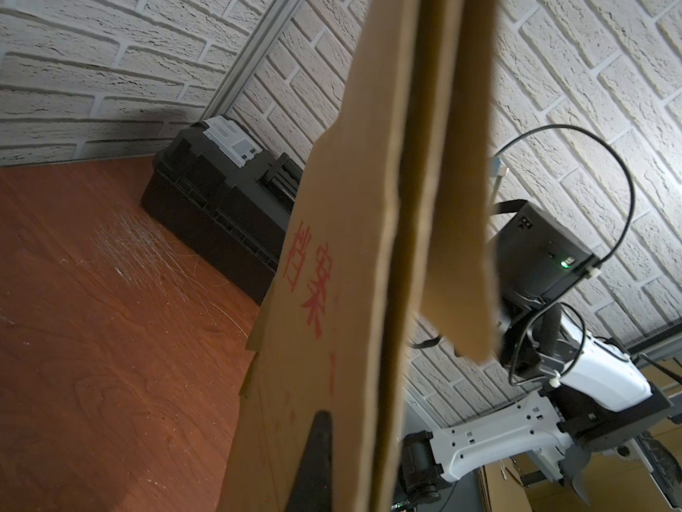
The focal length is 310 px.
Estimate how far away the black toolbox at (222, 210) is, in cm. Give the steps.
Real span ≈ 23.4 cm
Edge pixels: (192, 248), (269, 152)
Span in pixels = sqrt((269 - 192)^2 + (248 - 152)^2) = 123 px
Distance = focal length * real span / span in pixels = 310 * 23.4 / 123 = 59.0 cm
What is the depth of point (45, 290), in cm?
39.0
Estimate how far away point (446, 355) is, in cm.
80.4
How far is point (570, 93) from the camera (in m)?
0.572
